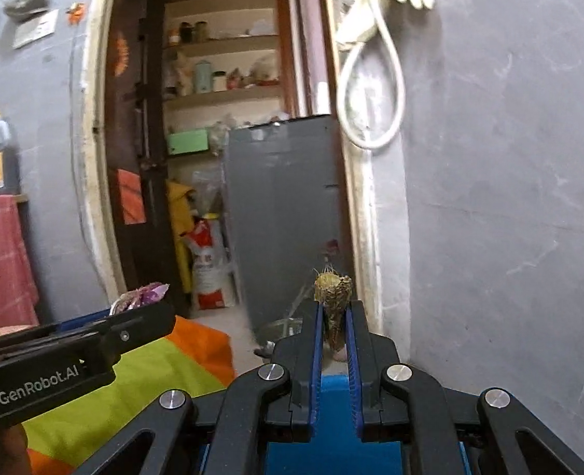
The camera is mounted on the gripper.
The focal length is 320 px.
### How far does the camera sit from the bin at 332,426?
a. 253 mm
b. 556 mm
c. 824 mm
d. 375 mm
d.

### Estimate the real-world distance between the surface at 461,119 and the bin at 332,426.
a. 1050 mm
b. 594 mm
b.

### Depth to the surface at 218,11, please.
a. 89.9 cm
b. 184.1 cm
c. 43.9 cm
b.

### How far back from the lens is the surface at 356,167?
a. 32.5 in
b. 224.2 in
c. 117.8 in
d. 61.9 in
a.

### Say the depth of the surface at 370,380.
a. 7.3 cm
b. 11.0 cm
a.

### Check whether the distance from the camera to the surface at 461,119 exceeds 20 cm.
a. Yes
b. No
a.

